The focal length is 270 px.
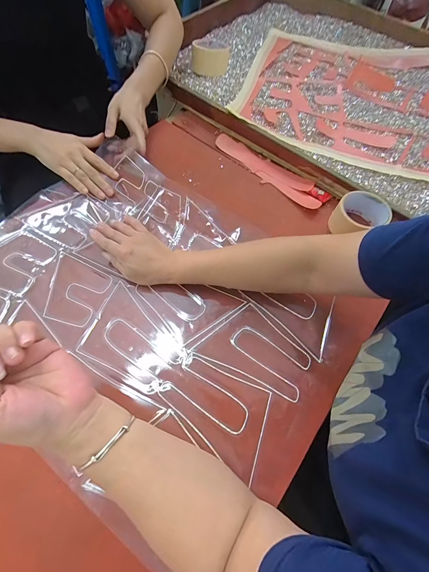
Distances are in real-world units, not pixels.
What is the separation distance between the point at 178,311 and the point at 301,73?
69.0 centimetres

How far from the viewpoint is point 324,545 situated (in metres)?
0.21

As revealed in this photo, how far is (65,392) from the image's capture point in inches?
9.08

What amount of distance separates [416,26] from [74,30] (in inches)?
35.79

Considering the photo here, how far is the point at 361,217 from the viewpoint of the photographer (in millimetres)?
520

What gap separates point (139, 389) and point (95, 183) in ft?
1.22

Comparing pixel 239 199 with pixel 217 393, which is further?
pixel 239 199

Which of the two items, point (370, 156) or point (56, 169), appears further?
point (370, 156)

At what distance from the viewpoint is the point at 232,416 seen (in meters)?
0.36

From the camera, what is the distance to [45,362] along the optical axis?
0.788 feet

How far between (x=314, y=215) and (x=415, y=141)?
319 mm

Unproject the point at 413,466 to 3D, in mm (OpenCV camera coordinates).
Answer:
(140, 127, 190)

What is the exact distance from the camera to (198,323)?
41.4 centimetres

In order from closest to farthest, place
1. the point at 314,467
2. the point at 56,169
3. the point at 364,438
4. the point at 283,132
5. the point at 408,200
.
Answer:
the point at 364,438 → the point at 314,467 → the point at 56,169 → the point at 408,200 → the point at 283,132

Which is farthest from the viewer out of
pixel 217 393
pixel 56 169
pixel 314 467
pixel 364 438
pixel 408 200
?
pixel 408 200

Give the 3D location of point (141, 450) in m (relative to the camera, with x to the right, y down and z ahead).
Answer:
(-0.067, 0.151, 0.248)

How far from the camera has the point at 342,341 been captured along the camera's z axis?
43.5cm

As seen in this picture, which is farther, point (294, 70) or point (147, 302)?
point (294, 70)

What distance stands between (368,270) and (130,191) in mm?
416

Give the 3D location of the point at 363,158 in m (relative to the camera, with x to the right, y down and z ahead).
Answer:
(0.316, -0.272, 0.572)

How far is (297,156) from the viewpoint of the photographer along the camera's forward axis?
545mm

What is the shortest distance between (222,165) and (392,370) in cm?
47.2

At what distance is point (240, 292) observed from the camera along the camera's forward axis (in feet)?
1.42
